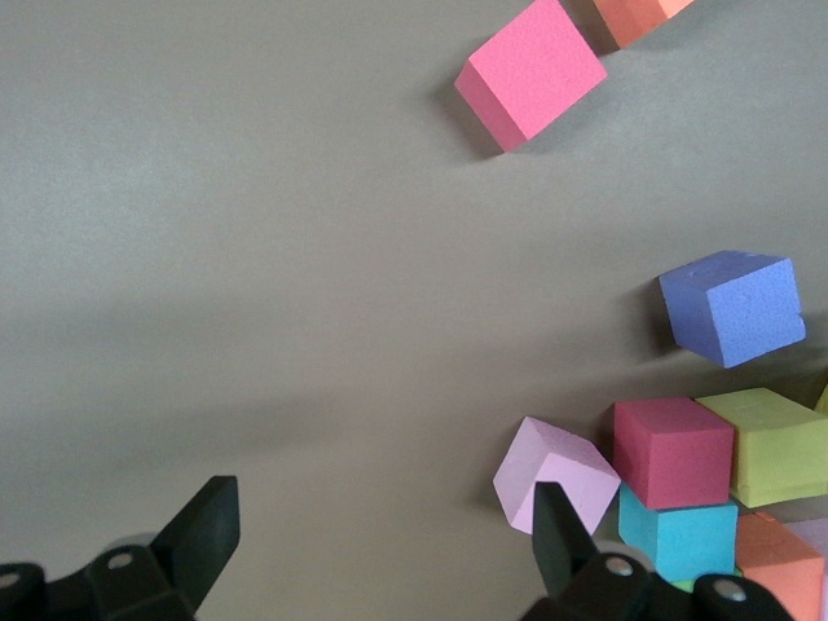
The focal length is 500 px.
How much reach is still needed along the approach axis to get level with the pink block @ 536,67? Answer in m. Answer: 0.144 m
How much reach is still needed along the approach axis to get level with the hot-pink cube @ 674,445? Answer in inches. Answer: 7.1 in
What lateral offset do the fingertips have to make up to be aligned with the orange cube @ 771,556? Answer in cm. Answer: Right by 28.5 cm
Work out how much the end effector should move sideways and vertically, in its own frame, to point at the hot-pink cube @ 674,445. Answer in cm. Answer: Right by 19.0 cm, down by 4.5 cm
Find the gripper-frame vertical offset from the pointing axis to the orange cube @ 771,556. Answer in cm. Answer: Down by 14.4 cm
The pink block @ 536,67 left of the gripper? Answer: No
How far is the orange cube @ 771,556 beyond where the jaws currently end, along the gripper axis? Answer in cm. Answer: 21.1 cm
